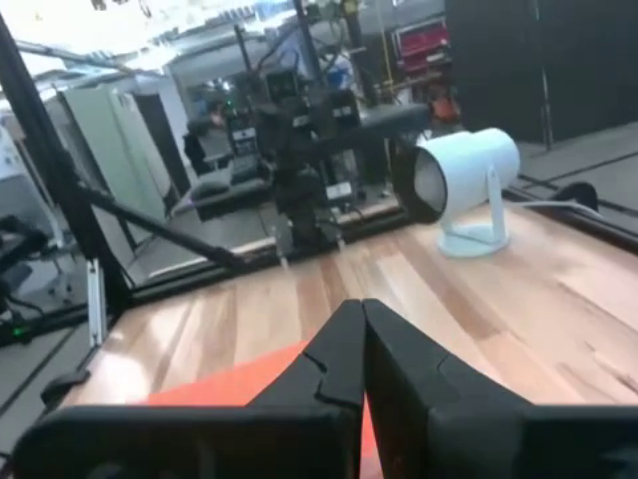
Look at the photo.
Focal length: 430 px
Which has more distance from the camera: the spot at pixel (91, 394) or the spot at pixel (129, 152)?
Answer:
The spot at pixel (129, 152).
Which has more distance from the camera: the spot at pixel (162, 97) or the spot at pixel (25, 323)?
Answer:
The spot at pixel (162, 97).
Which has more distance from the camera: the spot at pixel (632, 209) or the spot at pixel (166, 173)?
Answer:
The spot at pixel (166, 173).
